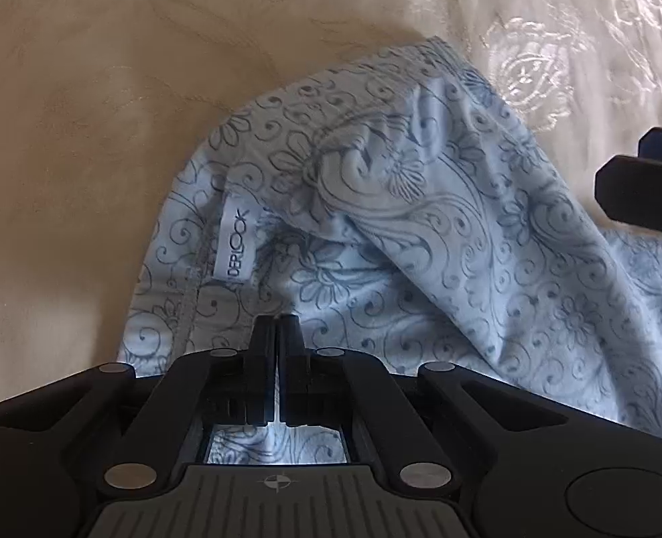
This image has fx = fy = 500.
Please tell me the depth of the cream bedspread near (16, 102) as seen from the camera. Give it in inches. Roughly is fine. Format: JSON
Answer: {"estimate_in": 5}
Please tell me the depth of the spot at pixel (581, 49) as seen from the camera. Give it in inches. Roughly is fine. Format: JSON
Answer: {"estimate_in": 8}
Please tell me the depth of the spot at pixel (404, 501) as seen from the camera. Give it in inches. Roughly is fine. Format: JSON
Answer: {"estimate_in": 2}
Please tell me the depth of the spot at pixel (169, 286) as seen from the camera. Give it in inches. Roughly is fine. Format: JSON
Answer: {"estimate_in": 5}
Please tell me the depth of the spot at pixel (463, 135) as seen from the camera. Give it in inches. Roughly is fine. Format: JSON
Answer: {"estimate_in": 6}
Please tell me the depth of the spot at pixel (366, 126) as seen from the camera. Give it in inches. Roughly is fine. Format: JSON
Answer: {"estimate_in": 5}
